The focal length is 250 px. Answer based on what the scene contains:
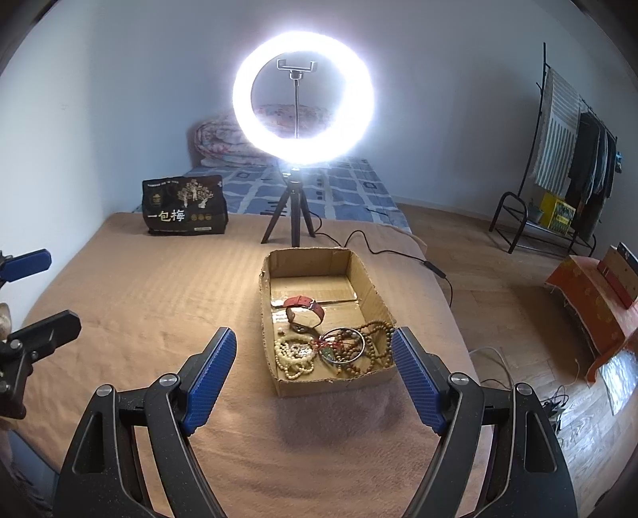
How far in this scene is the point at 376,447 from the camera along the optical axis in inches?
9.26

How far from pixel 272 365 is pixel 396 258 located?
0.41m

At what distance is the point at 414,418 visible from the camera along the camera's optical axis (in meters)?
0.27

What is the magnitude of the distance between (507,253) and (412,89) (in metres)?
1.31

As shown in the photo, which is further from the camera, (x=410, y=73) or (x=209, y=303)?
(x=410, y=73)

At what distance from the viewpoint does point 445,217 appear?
65.68 inches

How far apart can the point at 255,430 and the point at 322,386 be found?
0.10m

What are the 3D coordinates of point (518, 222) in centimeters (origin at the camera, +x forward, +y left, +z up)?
(162.0, -185.7, 38.0)

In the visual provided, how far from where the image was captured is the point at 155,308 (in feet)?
1.25

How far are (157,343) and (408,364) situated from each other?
38.3cm

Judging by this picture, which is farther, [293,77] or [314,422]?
[293,77]

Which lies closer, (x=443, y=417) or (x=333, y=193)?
(x=443, y=417)

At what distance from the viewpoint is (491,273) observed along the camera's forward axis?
1119mm

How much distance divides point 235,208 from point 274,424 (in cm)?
65.2

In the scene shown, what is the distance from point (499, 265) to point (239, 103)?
1.55 meters

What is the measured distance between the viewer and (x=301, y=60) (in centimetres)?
32.1

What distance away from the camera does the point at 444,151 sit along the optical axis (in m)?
1.49

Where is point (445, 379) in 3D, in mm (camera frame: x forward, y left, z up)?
(74, -48, -42)

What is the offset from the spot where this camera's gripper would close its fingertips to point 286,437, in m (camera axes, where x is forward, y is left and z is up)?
(0.116, 0.034, -0.174)

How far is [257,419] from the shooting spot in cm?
26.1

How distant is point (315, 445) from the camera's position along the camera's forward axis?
0.24 meters

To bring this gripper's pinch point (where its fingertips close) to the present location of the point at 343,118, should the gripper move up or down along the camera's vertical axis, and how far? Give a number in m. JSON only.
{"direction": "up", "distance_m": 0.295}

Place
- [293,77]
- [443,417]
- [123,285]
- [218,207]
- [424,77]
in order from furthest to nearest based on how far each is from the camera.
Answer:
[424,77] → [218,207] → [123,285] → [293,77] → [443,417]

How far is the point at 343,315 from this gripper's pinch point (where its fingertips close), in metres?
0.29

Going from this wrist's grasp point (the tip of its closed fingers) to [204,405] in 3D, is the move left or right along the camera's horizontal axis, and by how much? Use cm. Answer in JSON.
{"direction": "left", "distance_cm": 4.1}

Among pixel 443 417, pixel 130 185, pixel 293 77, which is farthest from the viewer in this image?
pixel 130 185

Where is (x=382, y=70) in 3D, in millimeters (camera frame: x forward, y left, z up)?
(1188, -453, 1276)
